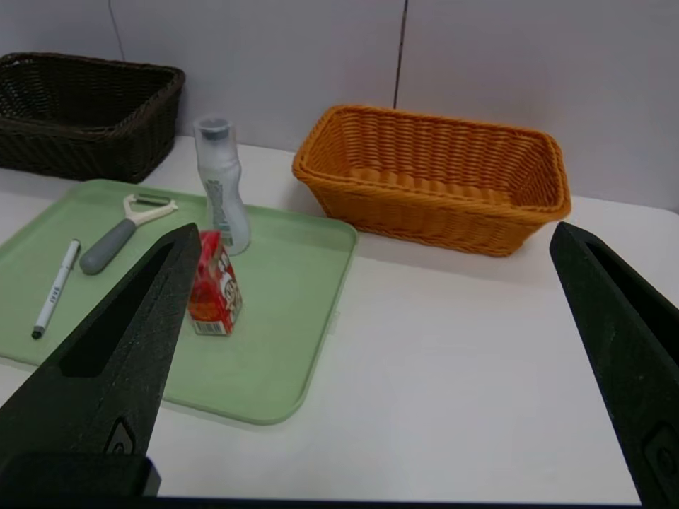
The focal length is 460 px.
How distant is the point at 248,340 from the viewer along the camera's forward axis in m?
0.43

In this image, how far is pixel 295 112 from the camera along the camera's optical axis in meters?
0.66

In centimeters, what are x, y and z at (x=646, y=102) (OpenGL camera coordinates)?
(35.6, 17.7, -53.4)

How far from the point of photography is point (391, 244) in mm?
538

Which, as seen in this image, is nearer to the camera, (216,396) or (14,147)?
(216,396)

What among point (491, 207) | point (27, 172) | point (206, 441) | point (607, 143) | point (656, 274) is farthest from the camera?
point (27, 172)

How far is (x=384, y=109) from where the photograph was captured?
60.7cm

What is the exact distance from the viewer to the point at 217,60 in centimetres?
63.2

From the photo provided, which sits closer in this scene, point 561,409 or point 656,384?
point 656,384

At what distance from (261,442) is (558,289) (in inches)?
13.39

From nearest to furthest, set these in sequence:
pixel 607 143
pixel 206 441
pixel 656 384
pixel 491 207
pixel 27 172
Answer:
pixel 656 384 < pixel 206 441 < pixel 491 207 < pixel 607 143 < pixel 27 172

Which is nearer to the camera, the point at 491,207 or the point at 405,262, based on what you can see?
the point at 491,207

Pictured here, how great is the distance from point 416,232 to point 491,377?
187 millimetres

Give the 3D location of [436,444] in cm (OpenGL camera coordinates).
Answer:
(7.6, -14.9, -35.8)

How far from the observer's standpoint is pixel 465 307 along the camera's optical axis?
1.533ft

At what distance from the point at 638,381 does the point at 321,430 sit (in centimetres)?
31.3

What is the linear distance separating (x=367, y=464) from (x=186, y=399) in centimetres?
15.7

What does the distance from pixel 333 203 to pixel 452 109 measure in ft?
0.70

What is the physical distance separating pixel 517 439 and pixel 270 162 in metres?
0.48

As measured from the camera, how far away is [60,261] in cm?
49.8

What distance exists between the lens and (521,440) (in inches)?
14.21

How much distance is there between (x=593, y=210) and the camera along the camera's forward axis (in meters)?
0.60

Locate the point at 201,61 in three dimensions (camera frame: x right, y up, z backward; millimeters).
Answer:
(-192, 269, -638)
